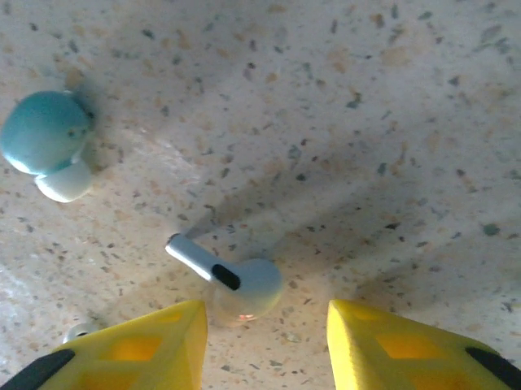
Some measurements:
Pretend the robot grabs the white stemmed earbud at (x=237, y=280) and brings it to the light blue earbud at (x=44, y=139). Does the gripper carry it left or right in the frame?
left
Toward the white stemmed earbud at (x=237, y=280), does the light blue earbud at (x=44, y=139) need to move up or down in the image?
down
